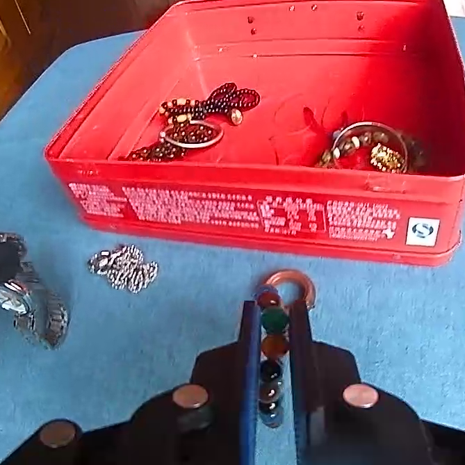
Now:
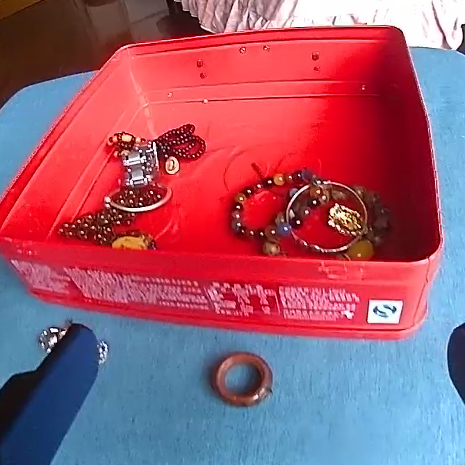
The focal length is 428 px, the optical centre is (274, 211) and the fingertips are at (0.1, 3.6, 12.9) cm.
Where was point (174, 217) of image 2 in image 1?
[226, 152]
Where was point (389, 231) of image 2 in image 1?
[426, 167]
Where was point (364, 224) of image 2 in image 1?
[404, 163]
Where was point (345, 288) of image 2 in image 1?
[387, 203]
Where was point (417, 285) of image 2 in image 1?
[453, 203]
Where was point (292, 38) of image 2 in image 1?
out of view
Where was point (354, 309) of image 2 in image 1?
[395, 228]
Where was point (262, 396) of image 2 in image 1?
[306, 309]
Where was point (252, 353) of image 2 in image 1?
[298, 271]
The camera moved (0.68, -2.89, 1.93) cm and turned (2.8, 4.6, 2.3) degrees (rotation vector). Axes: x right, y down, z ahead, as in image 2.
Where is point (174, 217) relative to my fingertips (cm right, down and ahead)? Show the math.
Match in image 1: (226, 152)
Lens distortion: small
Without the rotation = (226, 152) rotated by (-2.8, -4.6, -2.3) degrees = (189, 175)
Parallax in y = 175 - 217 = -42 px
Pixels from centre = 175 - 211 = -36 px
Depth = (focal length × move down - pixels from centre × move ahead) / parallax = (428 × (-2.89) - (-36) × 1.93) / (-42) = (-1236.92 - (-69.48)) / (-42) = -1167.44 / (-42) = 27.8 cm
Right of the camera ≈ -6.7 cm
Down from the camera ≈ 0.4 cm
From the fingertips = (right, down, depth) - fingertips = (-6.7, 0.4, 27.8) - (0.1, 3.6, 12.9) = (-6.8, -3.2, 14.9) cm
If I closed now, would that point be between the fingertips? no
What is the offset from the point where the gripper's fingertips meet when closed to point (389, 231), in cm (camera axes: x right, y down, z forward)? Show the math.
Match in image 1: (426, 167)
Lens distortion: too large to triangulate
Estimated depth ≈ 24.9 cm
Right of the camera ≈ 6.9 cm
Down from the camera ≈ 1.2 cm
From the fingertips = (right, down, depth) - fingertips = (6.9, 1.2, 24.9) - (0.1, 3.6, 12.9) = (6.8, -2.4, 12.0) cm
If I closed now, would that point be between the fingertips? no
